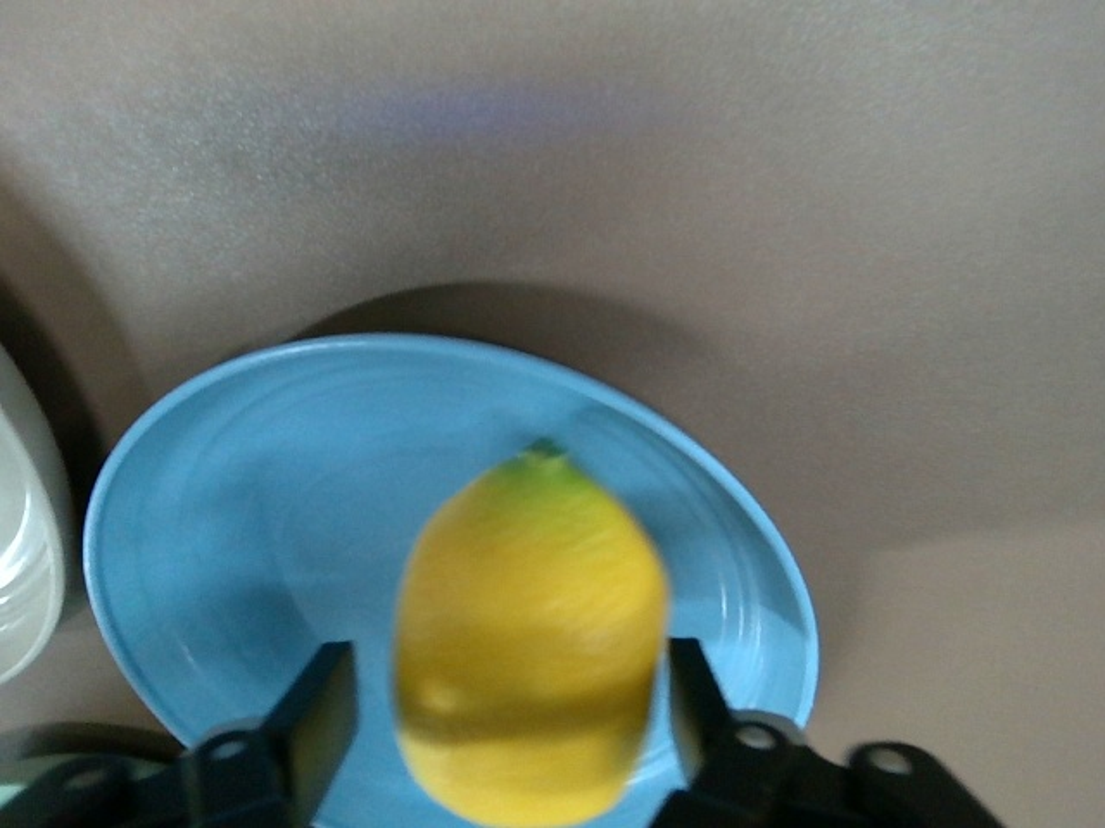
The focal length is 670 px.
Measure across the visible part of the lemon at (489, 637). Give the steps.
Real size ≈ 6.1 cm
Endpoints: (394, 637), (665, 637)
Apparent size = 665 - 394 = 271 px
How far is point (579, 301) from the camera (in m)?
0.159
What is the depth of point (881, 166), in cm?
13.7
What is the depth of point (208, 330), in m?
0.176
